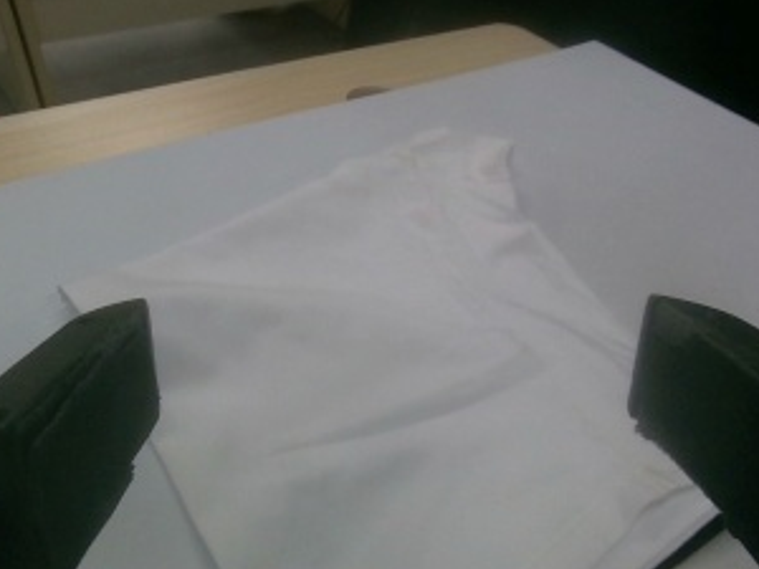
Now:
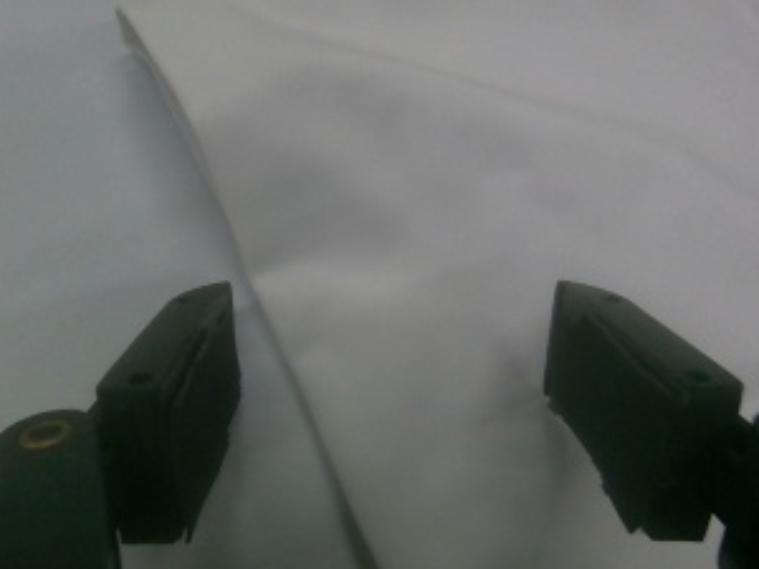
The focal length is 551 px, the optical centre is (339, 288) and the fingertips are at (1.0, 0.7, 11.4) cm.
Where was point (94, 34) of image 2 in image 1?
[47, 299]
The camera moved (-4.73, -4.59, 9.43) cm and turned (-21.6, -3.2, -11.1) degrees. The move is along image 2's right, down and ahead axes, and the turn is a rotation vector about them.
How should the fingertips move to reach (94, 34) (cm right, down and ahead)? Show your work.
Same point in image 1: (47, 299)
Lens distortion: small, but the point shifts too little to triangulate reliably
Depth: about 12.6 cm
Right of the camera = (x - centre x) * depth / focal length = (94 - 339) * 12.6 / 551 = -5.6 cm
Down from the camera = (y - centre y) * depth / focal length = (34 - 288) * 12.6 / 551 = -5.8 cm
From the fingertips = (right, down, depth) - fingertips = (-5.6, -5.8, 12.6) - (1.0, 0.7, 11.4) = (-6.6, -6.5, 1.2) cm
Between the fingers? no
